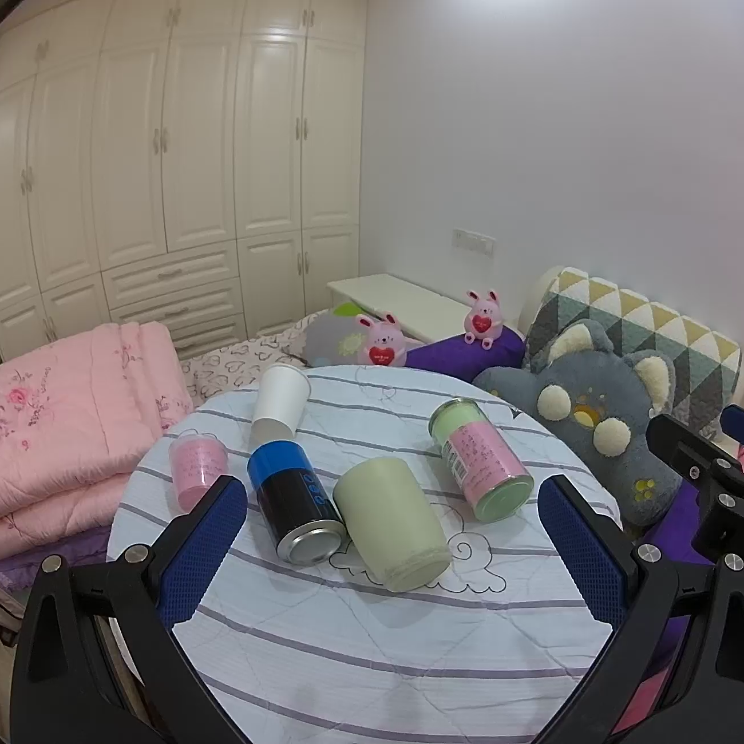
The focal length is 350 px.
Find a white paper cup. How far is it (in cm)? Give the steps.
Location: (284, 388)
Edges: (256, 403), (302, 412)
Size in pixels = √((302 − 256)² + (412 − 403)²) = 47 px
True size ≈ 5.7 cm
Depth = focal length × true size ÷ size in pixels = 350 × 5.7 ÷ 47 = 42.4 cm
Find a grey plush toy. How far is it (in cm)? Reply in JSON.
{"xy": [596, 399], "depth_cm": 76.1}
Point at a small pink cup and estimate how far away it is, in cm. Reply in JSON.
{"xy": [198, 458], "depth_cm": 31.2}
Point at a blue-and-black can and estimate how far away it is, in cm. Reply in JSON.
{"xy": [300, 515], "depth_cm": 26.5}
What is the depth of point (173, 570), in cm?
6.4
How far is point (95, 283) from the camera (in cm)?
130.4
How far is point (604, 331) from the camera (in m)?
0.820
